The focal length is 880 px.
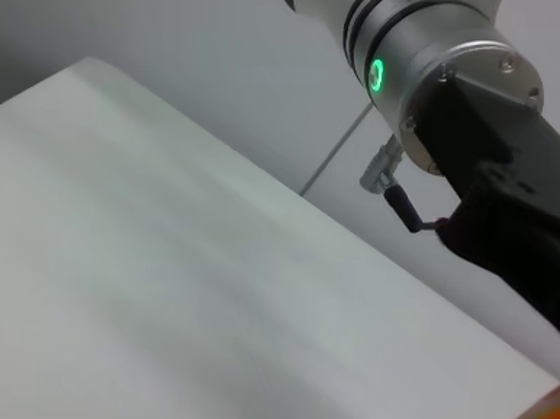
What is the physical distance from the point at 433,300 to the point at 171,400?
465 millimetres

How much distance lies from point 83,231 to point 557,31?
470 mm

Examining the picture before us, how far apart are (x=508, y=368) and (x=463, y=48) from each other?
60.0 cm

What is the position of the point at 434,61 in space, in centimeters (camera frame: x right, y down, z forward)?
(6.0, -5.8, 34.4)

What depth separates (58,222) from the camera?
1.883 ft

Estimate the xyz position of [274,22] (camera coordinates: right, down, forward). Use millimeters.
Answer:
(-5, -178, 833)

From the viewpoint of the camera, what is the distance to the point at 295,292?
70.5 cm

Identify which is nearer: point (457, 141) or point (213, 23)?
point (457, 141)

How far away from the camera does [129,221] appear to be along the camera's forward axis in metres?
0.635

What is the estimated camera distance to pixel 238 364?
564mm

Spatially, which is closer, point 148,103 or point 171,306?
point 171,306

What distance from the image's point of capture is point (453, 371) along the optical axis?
776 millimetres

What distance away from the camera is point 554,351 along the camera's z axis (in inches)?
36.68

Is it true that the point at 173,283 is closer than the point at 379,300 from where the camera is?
Yes

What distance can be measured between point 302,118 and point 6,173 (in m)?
0.353

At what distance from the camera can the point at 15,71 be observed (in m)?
0.882

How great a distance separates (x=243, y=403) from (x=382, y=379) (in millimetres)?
172

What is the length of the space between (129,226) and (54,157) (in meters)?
0.080

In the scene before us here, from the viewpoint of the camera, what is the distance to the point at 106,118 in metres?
0.769

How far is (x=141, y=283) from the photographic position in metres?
0.575

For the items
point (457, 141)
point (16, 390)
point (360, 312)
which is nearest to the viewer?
point (457, 141)

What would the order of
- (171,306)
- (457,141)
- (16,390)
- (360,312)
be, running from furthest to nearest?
(360,312), (171,306), (16,390), (457,141)

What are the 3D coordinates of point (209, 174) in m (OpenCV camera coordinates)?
(-0.065, -0.032, 0.811)
